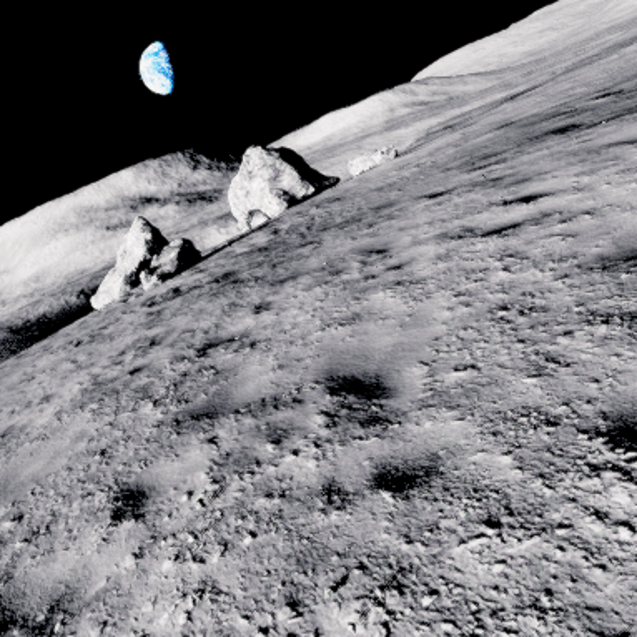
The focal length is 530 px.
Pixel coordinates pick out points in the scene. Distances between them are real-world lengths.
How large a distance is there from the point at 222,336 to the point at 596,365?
5.39 meters

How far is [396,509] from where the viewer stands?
9.49 ft

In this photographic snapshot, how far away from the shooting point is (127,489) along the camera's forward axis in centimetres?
455

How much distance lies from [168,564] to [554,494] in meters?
2.26

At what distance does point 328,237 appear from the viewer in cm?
1148

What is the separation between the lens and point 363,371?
458 centimetres

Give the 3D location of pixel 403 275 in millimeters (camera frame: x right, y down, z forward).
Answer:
(1044, -545, 6427)

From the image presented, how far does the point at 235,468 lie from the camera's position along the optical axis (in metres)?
4.07

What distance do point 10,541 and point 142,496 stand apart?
49.7 inches

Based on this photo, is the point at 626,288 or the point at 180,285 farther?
the point at 180,285

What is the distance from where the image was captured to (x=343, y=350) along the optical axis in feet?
17.1

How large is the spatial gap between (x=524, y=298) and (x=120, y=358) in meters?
7.24

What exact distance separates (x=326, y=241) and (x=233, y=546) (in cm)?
828

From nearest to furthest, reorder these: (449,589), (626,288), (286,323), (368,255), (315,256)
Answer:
1. (449,589)
2. (626,288)
3. (286,323)
4. (368,255)
5. (315,256)

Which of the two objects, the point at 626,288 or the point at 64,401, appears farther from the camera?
the point at 64,401

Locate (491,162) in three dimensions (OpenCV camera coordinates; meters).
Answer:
(3.67, -3.32, 10.82)

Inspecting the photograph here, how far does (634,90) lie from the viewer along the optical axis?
11.1 m

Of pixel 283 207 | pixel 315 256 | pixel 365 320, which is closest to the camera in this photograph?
pixel 365 320

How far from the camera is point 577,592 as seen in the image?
2.07 metres

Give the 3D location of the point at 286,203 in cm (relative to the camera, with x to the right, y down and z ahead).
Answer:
(-222, -834, 3777)

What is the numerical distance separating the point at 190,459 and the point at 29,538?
139cm

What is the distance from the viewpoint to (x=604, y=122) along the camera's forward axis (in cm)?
910
